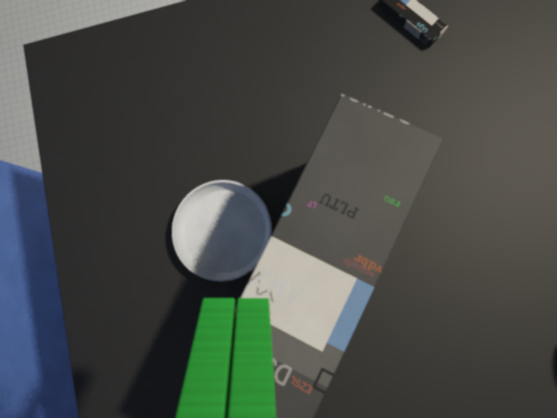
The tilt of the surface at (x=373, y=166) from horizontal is 0 degrees.
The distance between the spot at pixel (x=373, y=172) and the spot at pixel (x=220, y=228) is 0.185 meters.
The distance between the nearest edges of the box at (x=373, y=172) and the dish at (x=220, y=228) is 0.012 meters.
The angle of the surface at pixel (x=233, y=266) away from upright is 89 degrees.
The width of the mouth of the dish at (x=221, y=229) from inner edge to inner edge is 0.088 meters.
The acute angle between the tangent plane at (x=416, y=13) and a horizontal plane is 0 degrees.
